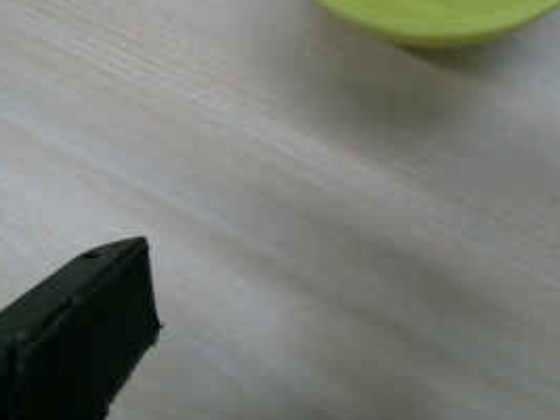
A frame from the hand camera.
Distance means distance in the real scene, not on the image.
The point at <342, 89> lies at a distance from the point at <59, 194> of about 0.098 m.
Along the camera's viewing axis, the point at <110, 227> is 0.154 m out.
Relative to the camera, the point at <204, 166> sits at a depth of 0.148 m.
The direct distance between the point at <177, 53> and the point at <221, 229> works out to 0.058 m.
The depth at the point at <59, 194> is 0.158 m.
